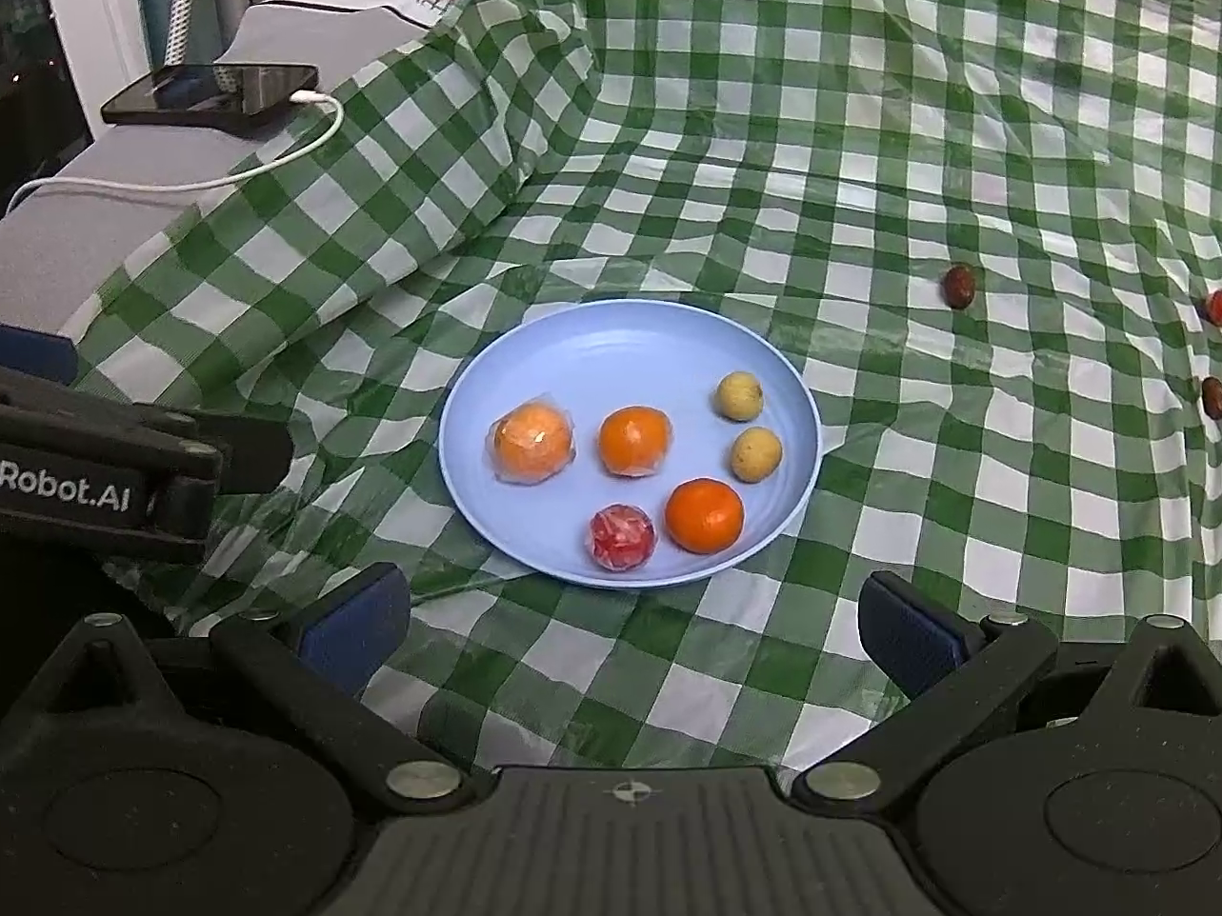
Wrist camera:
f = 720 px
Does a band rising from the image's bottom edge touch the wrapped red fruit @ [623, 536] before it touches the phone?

yes

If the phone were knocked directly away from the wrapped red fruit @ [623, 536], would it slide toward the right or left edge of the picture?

left

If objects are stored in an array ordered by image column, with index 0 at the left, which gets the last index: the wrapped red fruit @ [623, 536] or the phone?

the wrapped red fruit

